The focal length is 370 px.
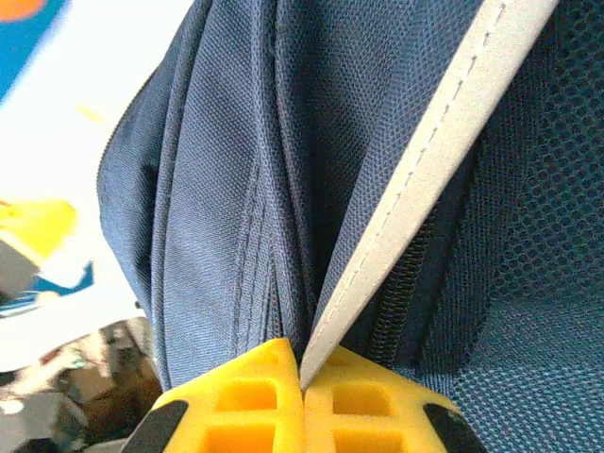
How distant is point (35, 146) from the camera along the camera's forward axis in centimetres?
59.9

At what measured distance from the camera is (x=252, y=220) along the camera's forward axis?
0.101 meters

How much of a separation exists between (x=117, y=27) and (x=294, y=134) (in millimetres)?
662

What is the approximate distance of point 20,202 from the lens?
224 millimetres

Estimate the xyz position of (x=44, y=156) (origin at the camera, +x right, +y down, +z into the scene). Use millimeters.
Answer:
(-426, -115, 614)

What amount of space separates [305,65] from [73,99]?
2.166 ft

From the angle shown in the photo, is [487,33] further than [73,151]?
No

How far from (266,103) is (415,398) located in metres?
0.068

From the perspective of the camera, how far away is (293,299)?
0.288 feet

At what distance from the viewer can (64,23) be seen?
551 millimetres

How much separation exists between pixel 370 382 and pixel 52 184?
72.5cm

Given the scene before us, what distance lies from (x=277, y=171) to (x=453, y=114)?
4.3 cm

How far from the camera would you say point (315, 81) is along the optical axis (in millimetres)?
87

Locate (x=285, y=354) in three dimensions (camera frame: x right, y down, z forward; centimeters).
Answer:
(-0.3, 2.8, 8.1)

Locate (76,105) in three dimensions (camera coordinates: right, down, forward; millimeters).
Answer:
(-370, -200, 610)

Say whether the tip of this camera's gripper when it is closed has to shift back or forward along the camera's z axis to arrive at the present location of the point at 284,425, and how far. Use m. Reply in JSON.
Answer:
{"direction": "back", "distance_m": 0.037}

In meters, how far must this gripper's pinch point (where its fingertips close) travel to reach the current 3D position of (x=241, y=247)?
0.035

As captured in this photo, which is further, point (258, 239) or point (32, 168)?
point (32, 168)

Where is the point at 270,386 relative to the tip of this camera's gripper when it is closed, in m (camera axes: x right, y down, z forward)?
(-0.007, -0.003, -0.023)

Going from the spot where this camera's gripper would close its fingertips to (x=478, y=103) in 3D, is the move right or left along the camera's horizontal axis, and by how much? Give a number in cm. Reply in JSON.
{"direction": "right", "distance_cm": 2.4}

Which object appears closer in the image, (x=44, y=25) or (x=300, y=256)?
(x=300, y=256)

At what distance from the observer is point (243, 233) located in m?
0.103

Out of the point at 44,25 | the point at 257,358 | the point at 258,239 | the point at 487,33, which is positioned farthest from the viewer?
the point at 44,25

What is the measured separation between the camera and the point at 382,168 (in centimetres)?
6.9

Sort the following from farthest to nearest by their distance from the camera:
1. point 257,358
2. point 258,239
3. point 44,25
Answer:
point 44,25 → point 258,239 → point 257,358

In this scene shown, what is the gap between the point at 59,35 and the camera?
554mm

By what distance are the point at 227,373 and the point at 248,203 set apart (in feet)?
0.147
